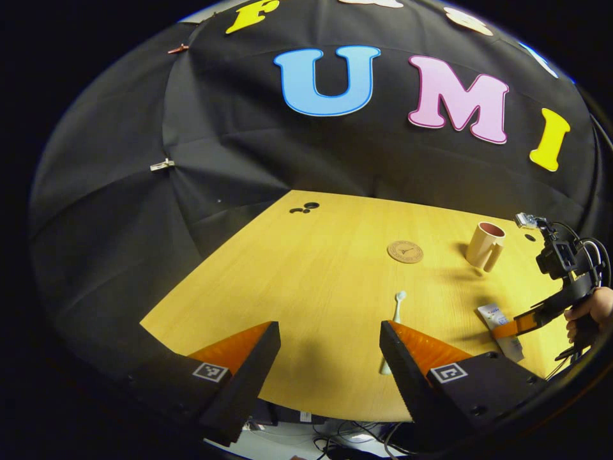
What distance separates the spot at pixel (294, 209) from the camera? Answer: 26 in, roughly.
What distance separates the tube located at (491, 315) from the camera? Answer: 8 in, roughly.
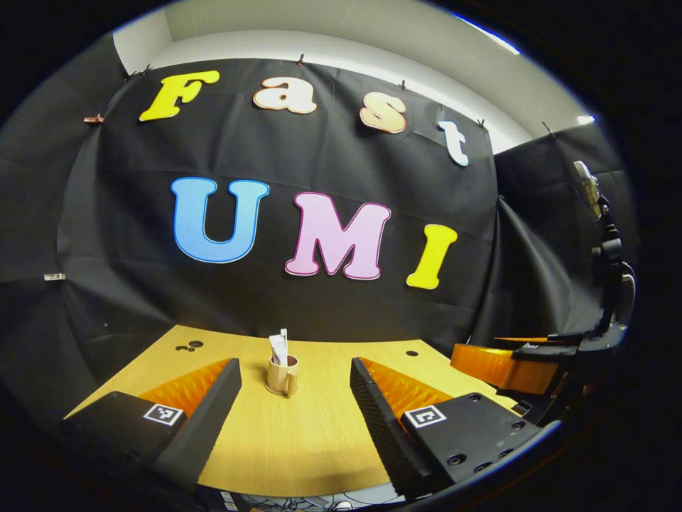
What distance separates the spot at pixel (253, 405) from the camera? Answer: 15 in, roughly.
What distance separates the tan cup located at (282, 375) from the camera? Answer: 18 in, roughly.
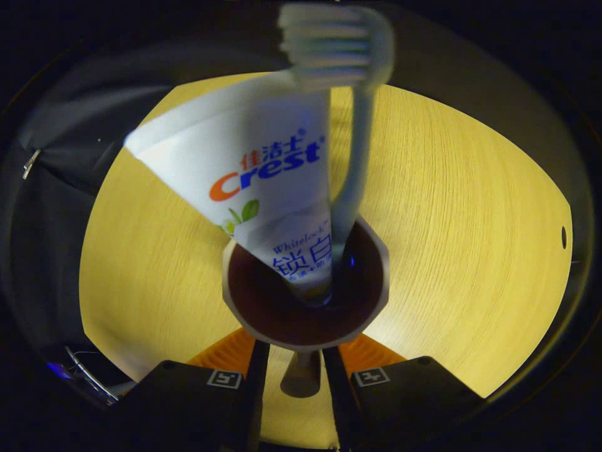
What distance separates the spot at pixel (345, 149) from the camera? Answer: 8 in, roughly.
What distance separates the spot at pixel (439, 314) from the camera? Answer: 6 in, roughly.
